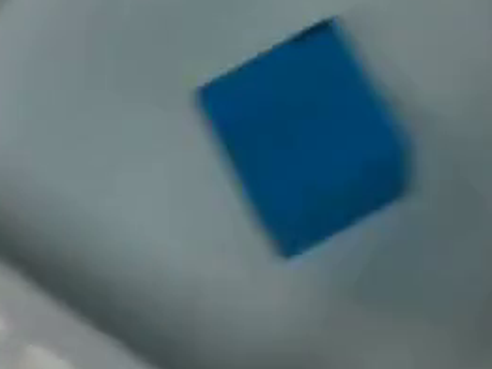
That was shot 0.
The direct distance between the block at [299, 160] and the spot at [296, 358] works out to 7.4 cm.
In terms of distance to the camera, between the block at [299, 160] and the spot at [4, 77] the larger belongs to the spot at [4, 77].
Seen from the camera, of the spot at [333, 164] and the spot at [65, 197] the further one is the spot at [65, 197].
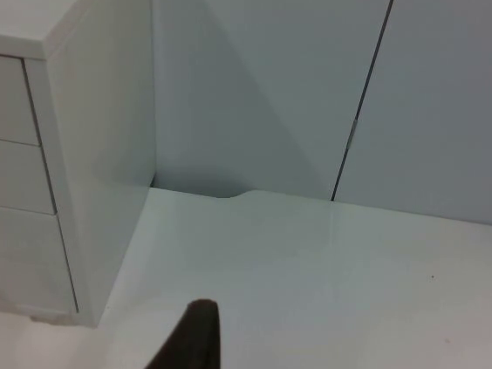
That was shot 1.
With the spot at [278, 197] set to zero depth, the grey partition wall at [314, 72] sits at -12.6 cm.
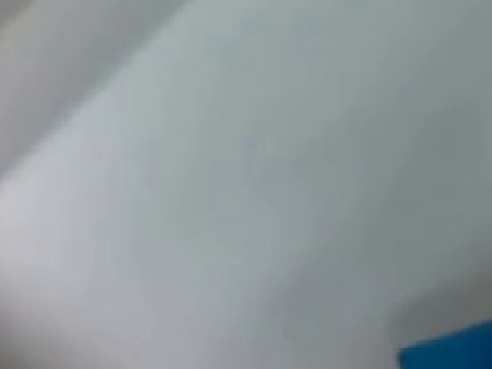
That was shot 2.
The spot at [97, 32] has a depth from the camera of 24.4 cm.
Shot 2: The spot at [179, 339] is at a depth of 22.3 cm.
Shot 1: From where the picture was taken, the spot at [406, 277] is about 66.7 cm away.
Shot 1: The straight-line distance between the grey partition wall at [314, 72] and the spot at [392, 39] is 9.2 cm.
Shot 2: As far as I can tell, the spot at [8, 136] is 23.7 cm from the camera.
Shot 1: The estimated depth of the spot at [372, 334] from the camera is 59.9 cm.
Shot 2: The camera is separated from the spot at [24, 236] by 23.1 cm.
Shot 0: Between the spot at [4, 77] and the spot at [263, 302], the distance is 12.6 cm.
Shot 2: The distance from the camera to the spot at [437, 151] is 23.3 cm.
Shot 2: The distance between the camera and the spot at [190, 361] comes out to 22.2 cm.
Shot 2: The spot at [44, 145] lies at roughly 23.6 cm from the camera.
